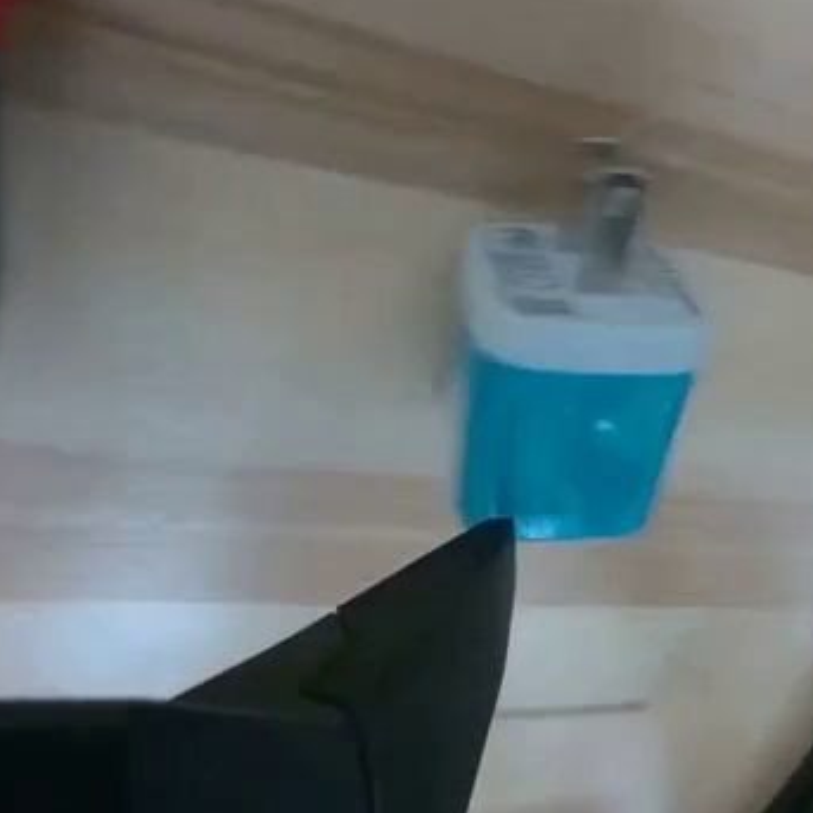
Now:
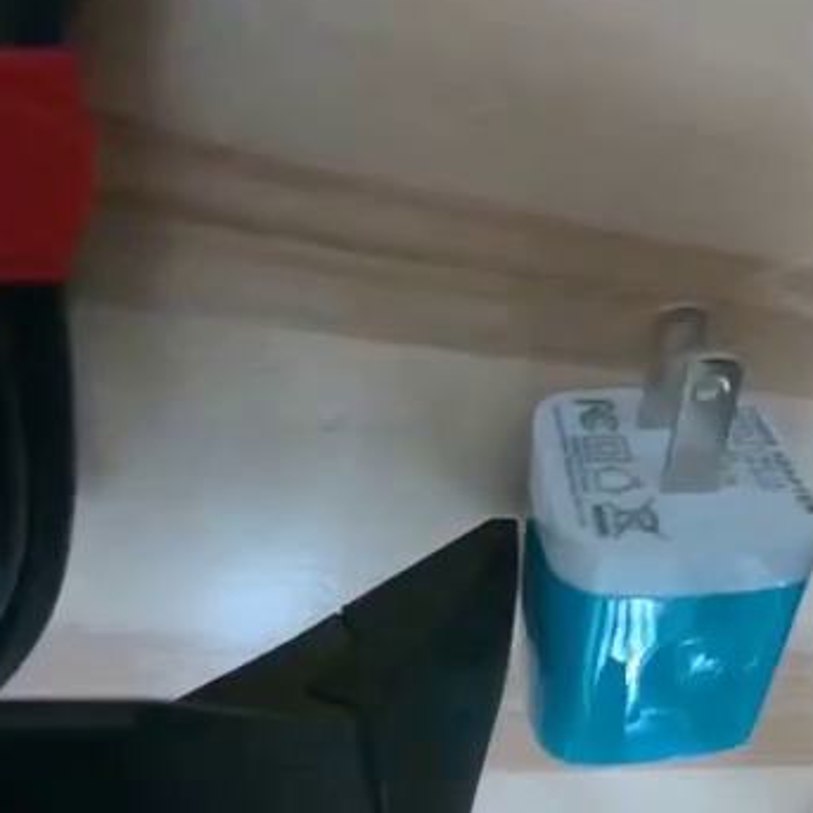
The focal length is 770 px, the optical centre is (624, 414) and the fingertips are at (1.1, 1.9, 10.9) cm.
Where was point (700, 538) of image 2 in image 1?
[605, 326]
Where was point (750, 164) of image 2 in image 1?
[632, 19]
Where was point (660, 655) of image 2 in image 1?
[568, 422]
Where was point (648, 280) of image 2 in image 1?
[553, 122]
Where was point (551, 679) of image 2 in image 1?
[471, 441]
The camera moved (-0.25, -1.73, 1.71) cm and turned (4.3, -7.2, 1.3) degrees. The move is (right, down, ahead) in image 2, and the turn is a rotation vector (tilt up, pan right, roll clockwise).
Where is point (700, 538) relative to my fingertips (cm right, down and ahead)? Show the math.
In image 1: (605, 326)
Lens distortion: small
Corrected for the turn = (605, 326) rotated by (-4.3, 7.2, -1.3) degrees = (701, 383)
Shift in y = 383 - 538 = -155 px
Pixels from centre = 383 - 414 = -31 px
Depth = (focal length * move down - pixels from centre * move ahead) / shift = (770 * (-1.73) - (-31) * 1.71) / (-155) = (-1332.1 - (-53.01)) / (-155) = -1279.09 / (-155) = 8.3 cm
Right of the camera = (x - centre x) * depth / focal length = (700 - 624) * 8.3 / 770 = 0.8 cm
Down from the camera = (y - centre y) * depth / focal length = (538 - 414) * 8.3 / 770 = 1.3 cm
Offset = (right, down, depth) - fingertips = (0.8, 1.3, 8.3) - (1.1, 1.9, 10.9) = (-0.3, -0.6, -2.6) cm
Between the fingers? maybe
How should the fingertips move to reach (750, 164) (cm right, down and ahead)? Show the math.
In image 1: (632, 19)
Lens distortion: small
Corrected for the turn = (632, 19) rotated by (-4.3, 7.2, -1.3) degrees = (719, 85)
Shift in y = 85 - 164 = -79 px
Pixels from centre = 85 - 414 = -329 px
Depth = (focal length * move down - pixels from centre * move ahead) / shift = (770 * (-1.73) - (-329) * 1.71) / (-79) = (-1332.1 - (-562.59)) / (-79) = -769.51 / (-79) = 9.7 cm
Right of the camera = (x - centre x) * depth / focal length = (750 - 624) * 9.7 / 770 = 1.6 cm
Down from the camera = (y - centre y) * depth / focal length = (164 - 414) * 9.7 / 770 = -3.1 cm
Offset = (right, down, depth) - fingertips = (1.6, -3.1, 9.7) - (1.1, 1.9, 10.9) = (0.5, -5.0, -1.2) cm
Between the fingers? no
